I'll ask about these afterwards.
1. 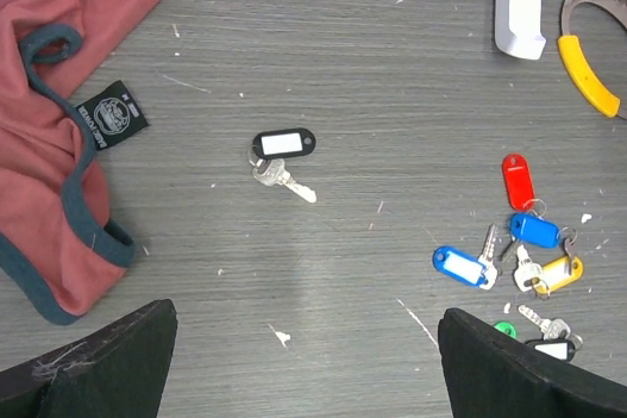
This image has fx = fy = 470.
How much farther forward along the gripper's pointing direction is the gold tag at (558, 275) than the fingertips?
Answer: I'd say 15.6 cm.
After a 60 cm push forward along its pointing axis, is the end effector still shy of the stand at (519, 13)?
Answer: No
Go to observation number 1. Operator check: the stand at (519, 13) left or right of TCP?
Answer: Right, no doubt.
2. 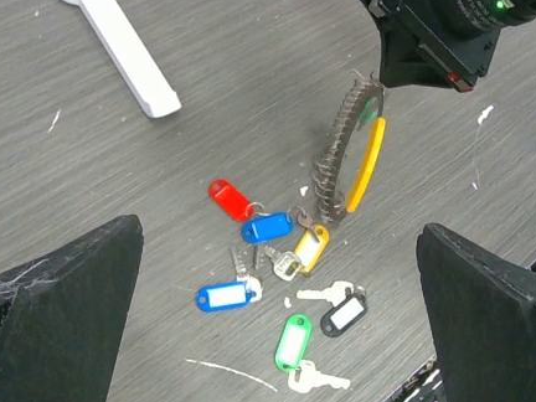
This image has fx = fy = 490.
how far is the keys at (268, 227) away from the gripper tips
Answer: Approximately 29.3 cm.
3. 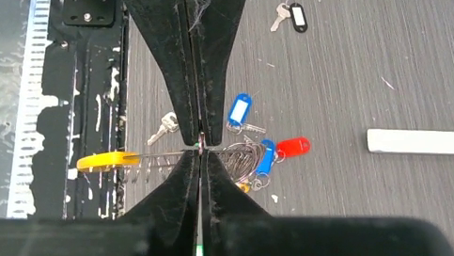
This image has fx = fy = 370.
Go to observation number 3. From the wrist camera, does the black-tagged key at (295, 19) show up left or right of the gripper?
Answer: Easy: right.
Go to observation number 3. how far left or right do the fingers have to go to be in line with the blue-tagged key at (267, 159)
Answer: My estimate is 8.2 cm to the right.
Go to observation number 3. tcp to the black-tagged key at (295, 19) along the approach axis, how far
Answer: Still 37.3 cm.
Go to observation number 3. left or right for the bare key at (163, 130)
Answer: Left!
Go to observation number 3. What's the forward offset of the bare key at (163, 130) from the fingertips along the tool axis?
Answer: I'd say 21.1 cm.
